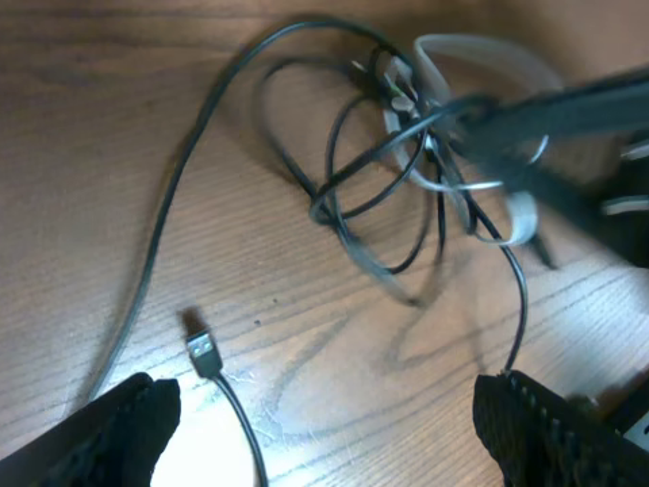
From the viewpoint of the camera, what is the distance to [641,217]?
0.143m

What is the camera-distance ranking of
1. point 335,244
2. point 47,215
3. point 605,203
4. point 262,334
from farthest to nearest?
point 335,244 > point 262,334 > point 47,215 > point 605,203

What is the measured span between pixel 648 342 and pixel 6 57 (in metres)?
0.579

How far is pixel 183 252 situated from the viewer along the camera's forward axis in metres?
0.253

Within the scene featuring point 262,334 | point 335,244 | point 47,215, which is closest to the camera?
point 47,215

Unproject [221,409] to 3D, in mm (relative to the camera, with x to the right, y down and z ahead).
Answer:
(-62, 99, 262)

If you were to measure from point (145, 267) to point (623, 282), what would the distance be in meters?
0.441

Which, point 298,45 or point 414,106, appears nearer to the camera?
point 298,45

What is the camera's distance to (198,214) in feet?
0.843

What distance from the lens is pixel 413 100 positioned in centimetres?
31.1

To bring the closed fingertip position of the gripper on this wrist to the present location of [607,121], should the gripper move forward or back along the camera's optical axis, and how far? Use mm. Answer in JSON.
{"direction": "forward", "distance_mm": 43}

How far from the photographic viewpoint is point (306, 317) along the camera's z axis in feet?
0.937

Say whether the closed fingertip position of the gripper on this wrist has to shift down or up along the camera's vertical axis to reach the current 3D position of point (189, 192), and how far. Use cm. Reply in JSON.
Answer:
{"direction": "up", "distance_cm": 6.3}

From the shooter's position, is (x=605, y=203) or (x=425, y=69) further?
(x=425, y=69)

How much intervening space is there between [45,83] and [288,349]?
20.0 cm

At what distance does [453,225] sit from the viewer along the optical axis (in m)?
0.338

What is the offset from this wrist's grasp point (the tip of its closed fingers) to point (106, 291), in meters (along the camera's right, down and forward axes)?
(-0.117, -0.008, 0.141)

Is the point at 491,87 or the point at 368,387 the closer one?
the point at 368,387

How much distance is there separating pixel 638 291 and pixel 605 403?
0.121 m

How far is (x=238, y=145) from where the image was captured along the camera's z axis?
0.876 feet

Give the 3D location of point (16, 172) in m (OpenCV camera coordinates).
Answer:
(-0.154, -0.036, 0.219)

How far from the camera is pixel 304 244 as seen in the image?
0.936 ft

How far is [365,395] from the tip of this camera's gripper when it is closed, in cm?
22.3

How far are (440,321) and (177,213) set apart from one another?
0.669ft

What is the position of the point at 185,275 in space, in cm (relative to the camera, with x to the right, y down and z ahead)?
(-8.0, 1.8, 25.4)

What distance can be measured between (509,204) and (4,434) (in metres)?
0.367

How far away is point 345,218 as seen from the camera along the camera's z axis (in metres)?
0.298
